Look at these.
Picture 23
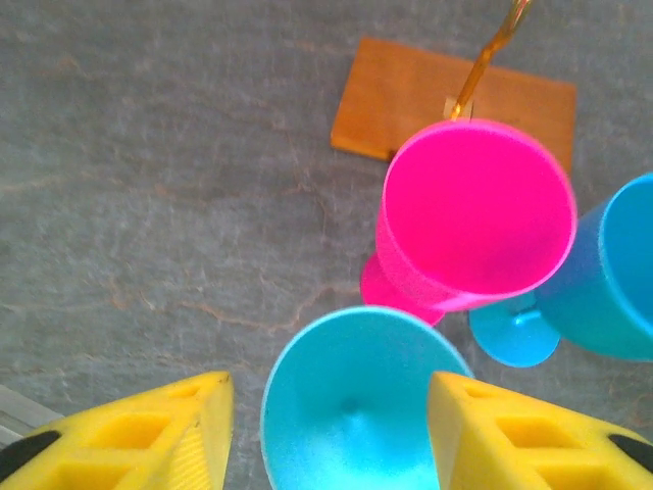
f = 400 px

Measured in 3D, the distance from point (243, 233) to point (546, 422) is 29.5cm.
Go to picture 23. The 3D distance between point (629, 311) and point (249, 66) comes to 37.5cm.
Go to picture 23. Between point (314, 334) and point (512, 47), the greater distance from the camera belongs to point (512, 47).
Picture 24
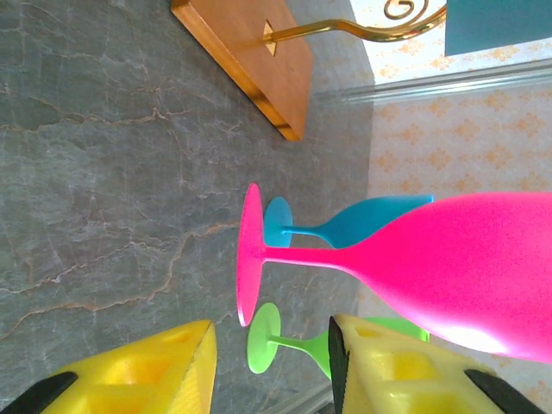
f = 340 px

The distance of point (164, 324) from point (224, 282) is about 7.6cm.
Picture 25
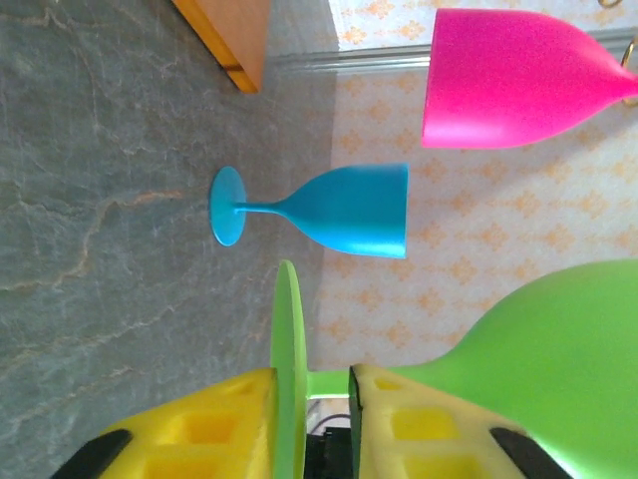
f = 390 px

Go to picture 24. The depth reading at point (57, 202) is 17.6cm.
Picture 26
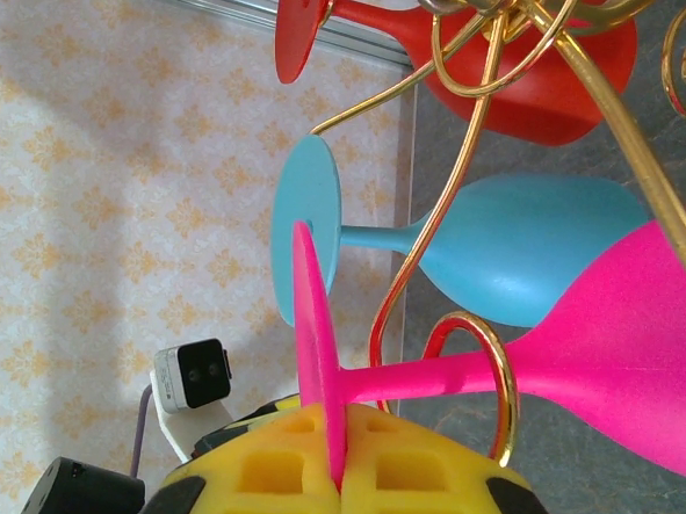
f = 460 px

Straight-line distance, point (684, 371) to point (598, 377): 1.6cm.
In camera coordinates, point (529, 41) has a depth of 21.1cm.
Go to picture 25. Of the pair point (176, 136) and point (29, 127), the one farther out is point (176, 136).
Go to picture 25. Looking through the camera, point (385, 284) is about 83.6cm away.
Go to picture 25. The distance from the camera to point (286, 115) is 53.8cm.
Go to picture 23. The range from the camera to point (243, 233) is 34.0cm.
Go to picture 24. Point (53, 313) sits 17.5cm from the camera.
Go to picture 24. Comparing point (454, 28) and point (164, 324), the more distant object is point (164, 324).
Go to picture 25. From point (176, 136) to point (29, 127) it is 11.8cm.
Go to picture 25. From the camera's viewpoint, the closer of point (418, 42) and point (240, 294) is point (240, 294).
